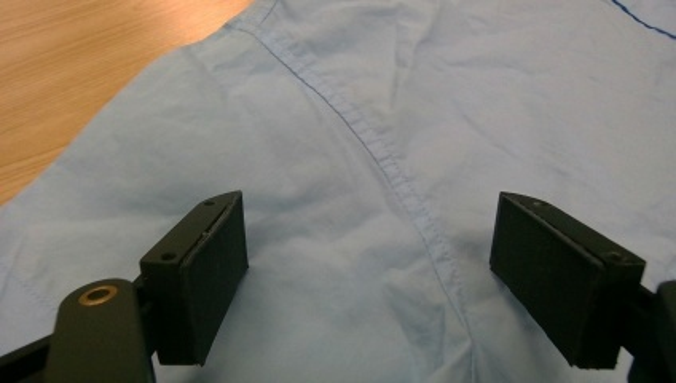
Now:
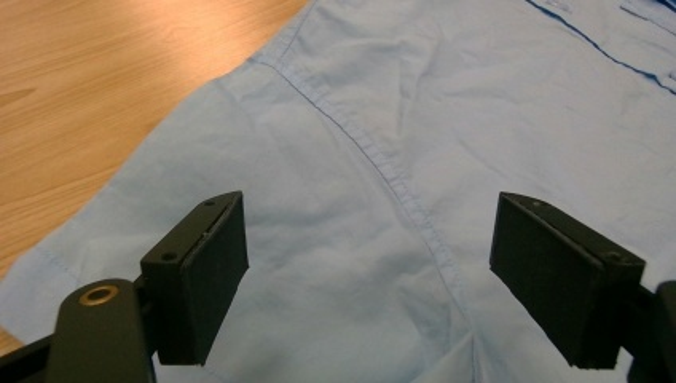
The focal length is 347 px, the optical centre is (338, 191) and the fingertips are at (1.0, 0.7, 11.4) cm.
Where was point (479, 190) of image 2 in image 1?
[483, 172]
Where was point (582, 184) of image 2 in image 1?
[608, 165]
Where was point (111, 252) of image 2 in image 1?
[53, 241]
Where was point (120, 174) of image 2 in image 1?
[69, 151]
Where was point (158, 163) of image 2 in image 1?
[113, 139]
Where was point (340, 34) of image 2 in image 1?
out of view
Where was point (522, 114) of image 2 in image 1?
[536, 85]
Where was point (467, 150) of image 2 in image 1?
[472, 126]
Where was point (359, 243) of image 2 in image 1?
[341, 232]
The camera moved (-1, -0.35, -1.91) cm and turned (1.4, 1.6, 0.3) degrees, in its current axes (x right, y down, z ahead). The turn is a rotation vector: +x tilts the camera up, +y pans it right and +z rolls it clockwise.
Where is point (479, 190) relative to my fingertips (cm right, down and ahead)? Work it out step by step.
Match in image 1: (483, 172)
Lens distortion: small
With the camera's turn undone = (483, 172) rotated by (-1.4, -1.6, -0.3) degrees = (472, 180)
Disparity in y = 180 - 190 = -10 px
Pixels from centre = 180 - 191 = -11 px
Depth = (focal length * move down - pixels from centre * move ahead) / disparity = (347 * (-0.35) - (-11) * (-1.91)) / (-10) = (-121.45 - 21.01) / (-10) = -142.46 / (-10) = 14.2 cm
Right of the camera = (x - centre x) * depth / focal length = (479 - 338) * 14.2 / 347 = 5.8 cm
Down from the camera = (y - centre y) * depth / focal length = (190 - 191) * 14.2 / 347 = 0.0 cm
From the fingertips = (right, down, depth) - fingertips = (5.8, 0.0, 14.2) - (1.0, 0.7, 11.4) = (4.8, -0.7, 2.8) cm
Would closing now pinch that exact spot? no
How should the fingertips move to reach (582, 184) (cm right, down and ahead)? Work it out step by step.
Match in image 1: (608, 165)
Lens distortion: small
With the camera's turn undone = (608, 165) rotated by (-1.4, -1.6, -0.3) degrees = (592, 173)
Disparity in y = 173 - 184 = -11 px
Pixels from centre = 173 - 191 = -18 px
Depth = (focal length * move down - pixels from centre * move ahead) / disparity = (347 * (-0.35) - (-18) * (-1.91)) / (-11) = (-121.45 - 34.38) / (-11) = -155.83 / (-11) = 14.2 cm
Right of the camera = (x - centre x) * depth / focal length = (582 - 338) * 14.2 / 347 = 10.0 cm
Down from the camera = (y - centre y) * depth / focal length = (184 - 191) * 14.2 / 347 = -0.3 cm
From the fingertips = (right, down, depth) - fingertips = (10.0, -0.3, 14.2) - (1.0, 0.7, 11.4) = (9.0, -1.0, 2.8) cm
Would closing now pinch that exact spot? no
